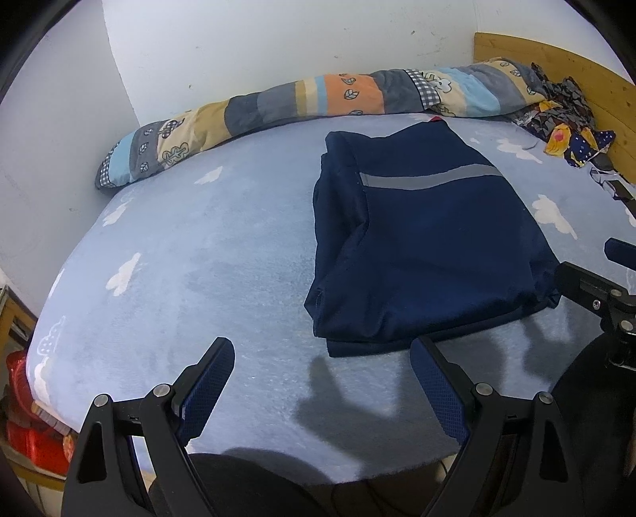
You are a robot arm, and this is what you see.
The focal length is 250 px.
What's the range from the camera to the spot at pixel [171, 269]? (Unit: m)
0.308 meters
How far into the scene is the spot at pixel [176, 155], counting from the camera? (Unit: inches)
25.2 inches
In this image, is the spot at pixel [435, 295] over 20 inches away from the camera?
No
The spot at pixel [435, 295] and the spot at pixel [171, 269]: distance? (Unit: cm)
32.4 centimeters
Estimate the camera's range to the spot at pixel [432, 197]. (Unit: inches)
8.3 inches
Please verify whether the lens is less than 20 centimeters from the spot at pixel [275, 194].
No
